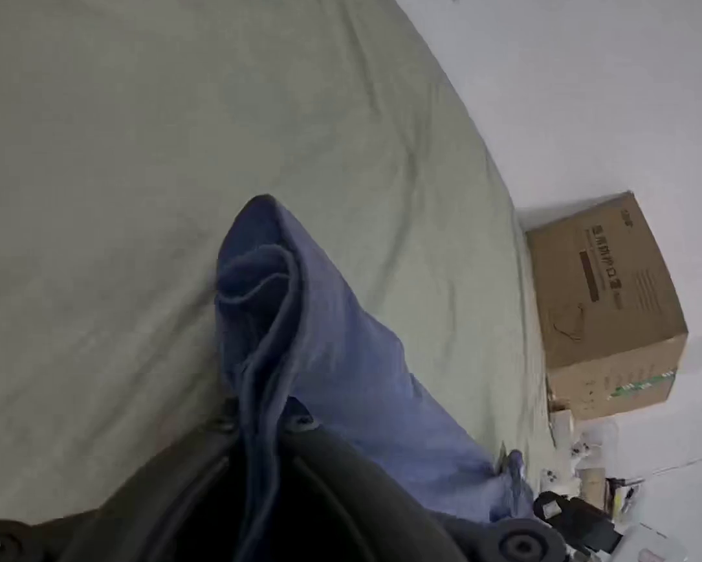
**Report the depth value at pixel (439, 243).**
40.5 cm.

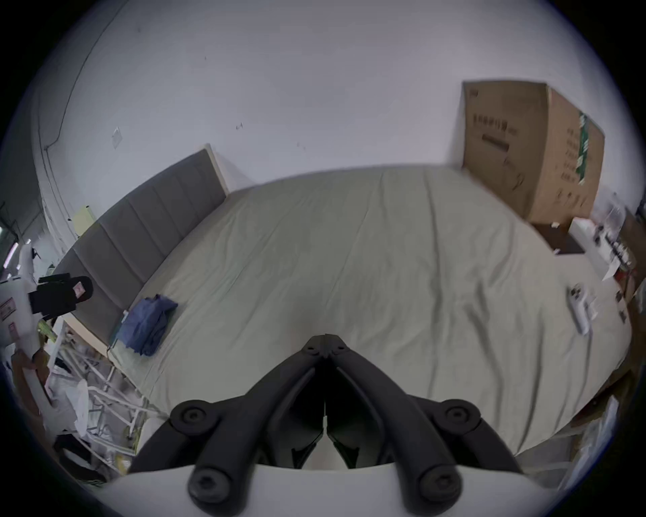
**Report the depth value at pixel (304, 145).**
94.4 cm.

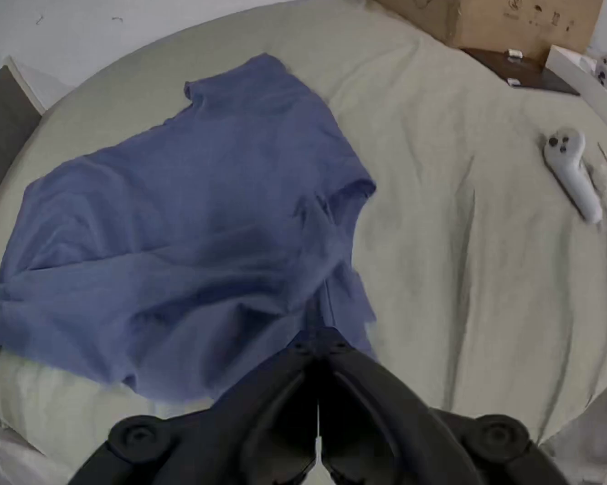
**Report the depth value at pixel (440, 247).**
19.5 cm.

